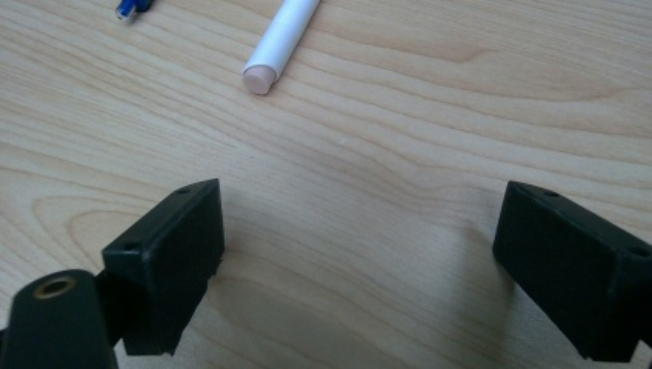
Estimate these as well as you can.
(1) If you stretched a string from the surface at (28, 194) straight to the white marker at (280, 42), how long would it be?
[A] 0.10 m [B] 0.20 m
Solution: A
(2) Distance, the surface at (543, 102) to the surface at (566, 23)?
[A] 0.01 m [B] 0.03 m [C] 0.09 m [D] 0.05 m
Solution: D
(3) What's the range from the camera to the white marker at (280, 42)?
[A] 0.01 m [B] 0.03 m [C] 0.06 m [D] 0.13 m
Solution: D
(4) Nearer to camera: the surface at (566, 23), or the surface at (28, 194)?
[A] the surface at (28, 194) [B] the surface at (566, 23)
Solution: A
